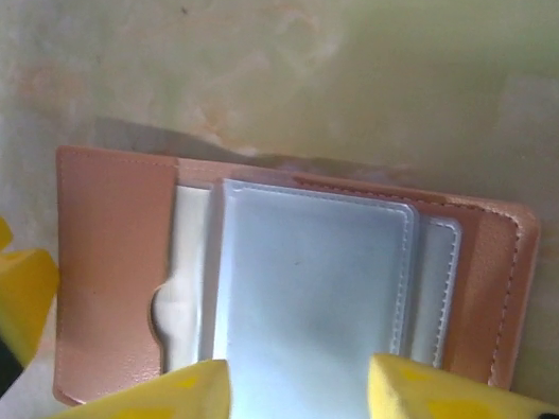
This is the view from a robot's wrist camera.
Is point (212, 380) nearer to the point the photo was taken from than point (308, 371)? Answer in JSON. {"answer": true}
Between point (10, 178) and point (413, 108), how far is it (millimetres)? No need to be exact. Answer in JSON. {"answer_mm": 225}
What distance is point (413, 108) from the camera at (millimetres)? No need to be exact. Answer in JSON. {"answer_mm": 97}
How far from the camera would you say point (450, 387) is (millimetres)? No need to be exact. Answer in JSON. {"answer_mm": 72}
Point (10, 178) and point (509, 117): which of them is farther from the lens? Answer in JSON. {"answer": "point (10, 178)"}
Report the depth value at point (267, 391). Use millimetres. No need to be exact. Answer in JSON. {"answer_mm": 116}
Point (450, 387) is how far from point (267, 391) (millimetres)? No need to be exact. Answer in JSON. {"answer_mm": 59}
